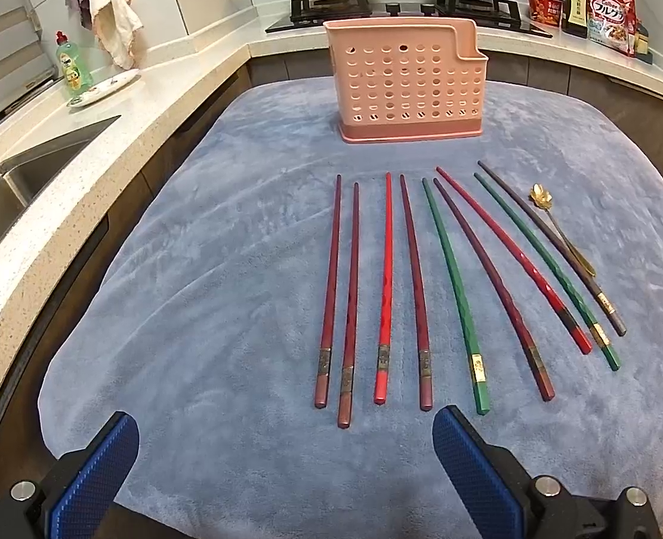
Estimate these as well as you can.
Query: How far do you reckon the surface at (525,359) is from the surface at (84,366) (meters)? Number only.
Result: 0.335
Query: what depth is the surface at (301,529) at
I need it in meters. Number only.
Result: 0.166
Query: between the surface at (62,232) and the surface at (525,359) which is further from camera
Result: surface at (62,232)
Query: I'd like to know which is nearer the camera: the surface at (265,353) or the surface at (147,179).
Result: surface at (265,353)
